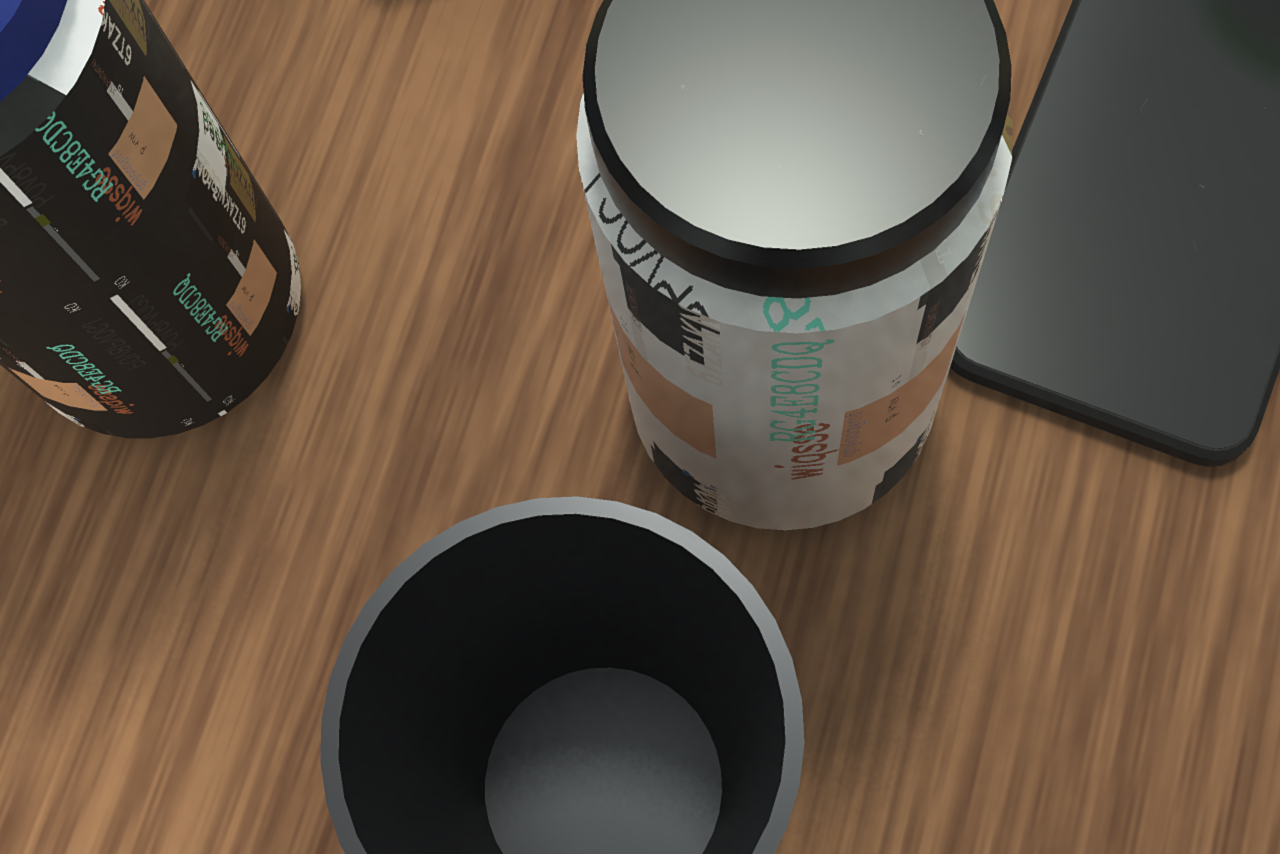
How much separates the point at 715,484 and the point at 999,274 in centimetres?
8.5

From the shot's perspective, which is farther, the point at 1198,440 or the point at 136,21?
the point at 1198,440

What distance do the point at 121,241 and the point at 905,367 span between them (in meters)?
0.140

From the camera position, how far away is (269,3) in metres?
0.420

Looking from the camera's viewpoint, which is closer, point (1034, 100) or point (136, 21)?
point (136, 21)

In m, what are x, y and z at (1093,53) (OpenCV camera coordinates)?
(0.104, -0.086, 0.392)

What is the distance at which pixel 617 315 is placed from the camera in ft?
0.978

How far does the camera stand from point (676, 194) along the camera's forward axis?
9.47 inches

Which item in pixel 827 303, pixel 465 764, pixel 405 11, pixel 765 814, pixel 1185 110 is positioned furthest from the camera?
pixel 405 11

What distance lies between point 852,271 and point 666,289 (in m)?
0.030

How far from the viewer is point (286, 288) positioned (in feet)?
1.237

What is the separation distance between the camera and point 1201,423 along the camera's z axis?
0.363 metres

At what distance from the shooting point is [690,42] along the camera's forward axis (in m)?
0.248

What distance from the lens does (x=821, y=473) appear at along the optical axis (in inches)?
12.82

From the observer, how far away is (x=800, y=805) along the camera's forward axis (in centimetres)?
35.2

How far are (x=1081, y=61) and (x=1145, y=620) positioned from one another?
0.423ft

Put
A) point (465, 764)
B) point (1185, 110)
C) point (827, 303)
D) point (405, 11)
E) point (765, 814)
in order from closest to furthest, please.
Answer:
point (827, 303)
point (765, 814)
point (465, 764)
point (1185, 110)
point (405, 11)

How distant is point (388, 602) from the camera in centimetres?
28.4

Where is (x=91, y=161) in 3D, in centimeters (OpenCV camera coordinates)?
(-9.1, -4.4, 28.2)

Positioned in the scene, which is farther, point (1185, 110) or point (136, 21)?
point (1185, 110)

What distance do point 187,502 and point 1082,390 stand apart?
198 millimetres

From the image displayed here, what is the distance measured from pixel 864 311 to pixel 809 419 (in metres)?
0.043

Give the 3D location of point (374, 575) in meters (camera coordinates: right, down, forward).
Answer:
(-0.058, 0.032, 0.373)
